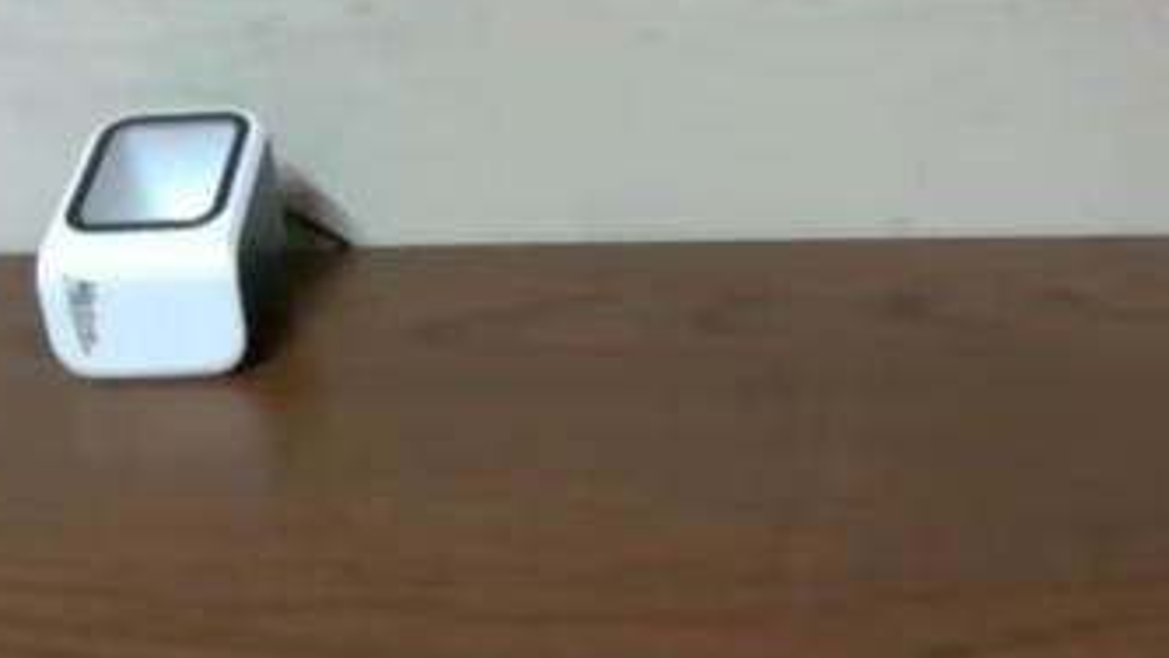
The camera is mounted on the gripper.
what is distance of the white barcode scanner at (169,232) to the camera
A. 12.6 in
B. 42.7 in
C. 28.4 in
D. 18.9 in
D
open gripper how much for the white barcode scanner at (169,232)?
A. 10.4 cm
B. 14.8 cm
A
